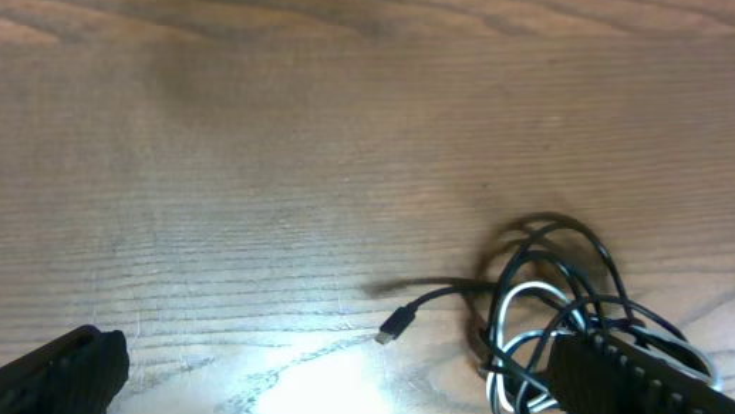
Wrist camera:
estimated 3D distance, point (104, 225) to point (482, 71) (inches): 9
point (639, 47) distance to camera (inches): 12
farther of point (660, 84) and point (226, 170): point (660, 84)
